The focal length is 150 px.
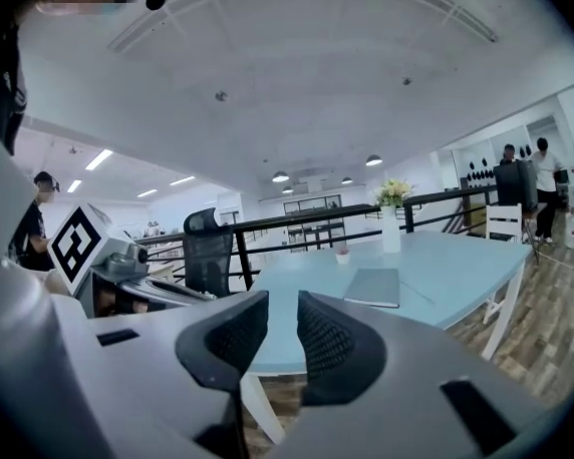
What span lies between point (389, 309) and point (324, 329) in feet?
1.199

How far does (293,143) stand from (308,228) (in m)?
3.518

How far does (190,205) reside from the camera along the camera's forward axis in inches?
203.20

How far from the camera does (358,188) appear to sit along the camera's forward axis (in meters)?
6.506

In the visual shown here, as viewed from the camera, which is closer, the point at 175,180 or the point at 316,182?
the point at 175,180

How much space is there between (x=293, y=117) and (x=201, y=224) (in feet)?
11.807

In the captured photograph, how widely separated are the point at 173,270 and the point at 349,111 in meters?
4.702

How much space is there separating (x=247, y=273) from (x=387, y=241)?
1.029m

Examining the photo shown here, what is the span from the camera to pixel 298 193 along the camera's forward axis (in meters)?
6.901

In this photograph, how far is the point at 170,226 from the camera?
5095mm

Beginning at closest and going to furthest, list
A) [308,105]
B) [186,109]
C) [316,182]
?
[186,109]
[308,105]
[316,182]

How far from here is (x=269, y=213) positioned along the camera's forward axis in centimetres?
671.1

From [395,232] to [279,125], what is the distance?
3919 millimetres

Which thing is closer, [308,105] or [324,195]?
[308,105]

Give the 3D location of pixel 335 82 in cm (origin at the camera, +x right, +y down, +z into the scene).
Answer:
(100.7, -297.3, 219.7)

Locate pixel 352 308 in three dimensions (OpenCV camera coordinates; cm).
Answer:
(3.6, 4.4, 7.6)

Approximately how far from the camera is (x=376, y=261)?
2.047 ft

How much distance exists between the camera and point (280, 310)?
1.369 feet

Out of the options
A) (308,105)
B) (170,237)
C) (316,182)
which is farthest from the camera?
(316,182)

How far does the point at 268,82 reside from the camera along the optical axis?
6.764 ft

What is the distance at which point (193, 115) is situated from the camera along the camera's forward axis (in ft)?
6.945

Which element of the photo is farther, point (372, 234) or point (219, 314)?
point (372, 234)

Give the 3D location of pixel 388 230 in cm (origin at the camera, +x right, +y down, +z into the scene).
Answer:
(50.5, 0.9, 67.1)
